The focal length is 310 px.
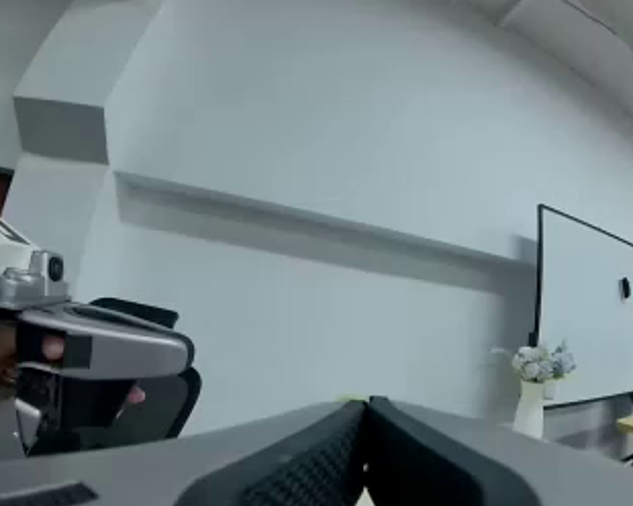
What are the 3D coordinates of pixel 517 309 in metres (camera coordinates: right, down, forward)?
(1.104, 0.321, 1.466)

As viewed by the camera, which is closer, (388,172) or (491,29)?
(388,172)

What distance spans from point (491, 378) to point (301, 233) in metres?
1.22

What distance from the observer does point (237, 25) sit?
3.993ft

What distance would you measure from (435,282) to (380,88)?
3.156ft

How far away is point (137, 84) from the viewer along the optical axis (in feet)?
3.42

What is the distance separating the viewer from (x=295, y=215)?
1229 mm

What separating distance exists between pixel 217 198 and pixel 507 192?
1.38 metres

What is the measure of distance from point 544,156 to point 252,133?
1.67 meters

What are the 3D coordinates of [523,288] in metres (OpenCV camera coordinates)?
(1.163, 0.209, 1.491)

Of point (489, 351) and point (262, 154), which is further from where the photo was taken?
point (489, 351)

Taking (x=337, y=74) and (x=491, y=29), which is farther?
(x=491, y=29)

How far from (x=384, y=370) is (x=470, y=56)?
6.015ft

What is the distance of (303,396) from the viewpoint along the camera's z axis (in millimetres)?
1194

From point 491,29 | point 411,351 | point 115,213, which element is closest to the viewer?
point 115,213

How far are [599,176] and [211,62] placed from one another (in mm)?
2559

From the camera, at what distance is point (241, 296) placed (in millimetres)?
1214

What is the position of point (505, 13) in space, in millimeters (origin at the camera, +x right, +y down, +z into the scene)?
(1217, -1668, 1527)

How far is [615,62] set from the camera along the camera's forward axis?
1565mm

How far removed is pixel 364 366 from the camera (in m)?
1.26

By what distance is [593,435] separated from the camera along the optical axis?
1.49m

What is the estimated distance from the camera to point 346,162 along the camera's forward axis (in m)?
1.21

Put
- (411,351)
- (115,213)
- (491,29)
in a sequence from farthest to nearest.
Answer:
(491,29) > (411,351) > (115,213)
